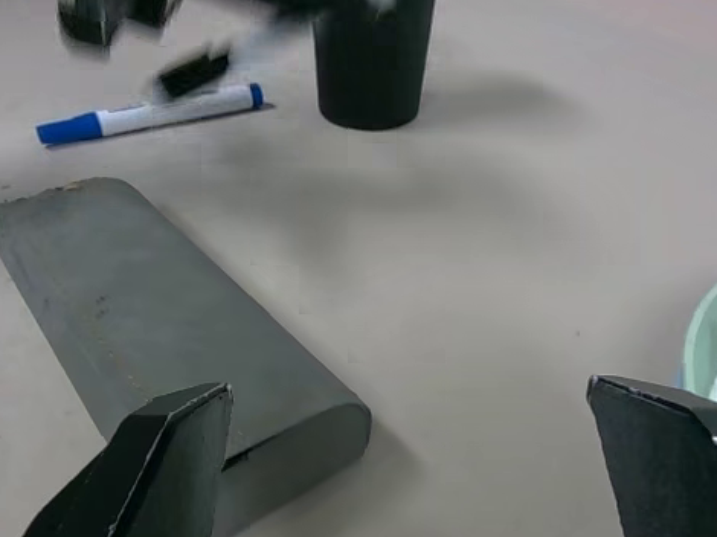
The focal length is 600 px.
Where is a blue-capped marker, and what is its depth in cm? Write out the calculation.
Location: (237, 98)
Edges: (37, 135), (261, 94)
Apparent span = √((261 - 37)² + (135 - 94)²) = 228 px
Physical span ≈ 12.9 cm
Distance = focal length × physical span / apparent span = 600 × 12.9 / 228 = 33.9 cm
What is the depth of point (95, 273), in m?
0.203
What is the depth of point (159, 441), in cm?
7.3
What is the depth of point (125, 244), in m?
0.217
